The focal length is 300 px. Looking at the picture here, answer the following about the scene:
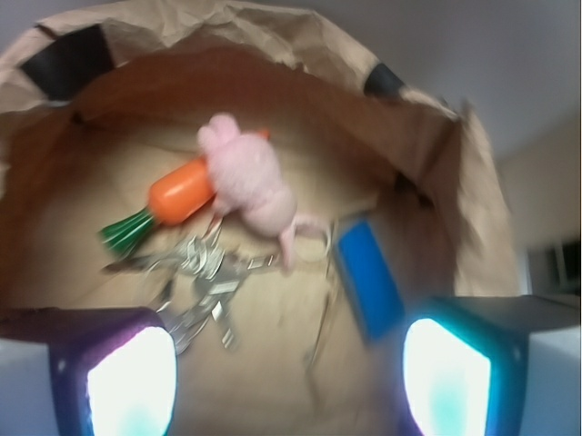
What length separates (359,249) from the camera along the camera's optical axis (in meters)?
0.191

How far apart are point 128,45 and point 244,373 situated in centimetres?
19.3

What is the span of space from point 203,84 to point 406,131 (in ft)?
0.424

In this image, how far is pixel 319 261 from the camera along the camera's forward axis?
0.208m

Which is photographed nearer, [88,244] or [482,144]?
[482,144]

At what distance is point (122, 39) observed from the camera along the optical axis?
13.7 cm

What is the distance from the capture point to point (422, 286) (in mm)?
199

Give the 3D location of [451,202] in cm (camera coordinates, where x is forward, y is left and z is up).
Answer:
(13.0, -7.8, 0.9)

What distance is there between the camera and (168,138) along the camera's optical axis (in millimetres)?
215

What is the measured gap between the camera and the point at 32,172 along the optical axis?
0.171m

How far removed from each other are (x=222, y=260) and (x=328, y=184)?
9.3 centimetres

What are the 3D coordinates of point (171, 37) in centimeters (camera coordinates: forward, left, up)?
(14.6, 5.3, 9.4)

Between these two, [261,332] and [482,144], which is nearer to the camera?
[482,144]

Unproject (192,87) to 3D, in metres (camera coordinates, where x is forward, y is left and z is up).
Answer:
(0.195, 0.056, 0.089)

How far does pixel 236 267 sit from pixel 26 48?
0.157 meters

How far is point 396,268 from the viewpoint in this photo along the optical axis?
8.09 inches

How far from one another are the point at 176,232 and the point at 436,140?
16.1 centimetres

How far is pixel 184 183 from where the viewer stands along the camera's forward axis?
0.182 metres

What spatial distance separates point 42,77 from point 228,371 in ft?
0.592

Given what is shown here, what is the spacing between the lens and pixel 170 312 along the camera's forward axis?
0.605 ft

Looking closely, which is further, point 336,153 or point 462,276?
point 336,153
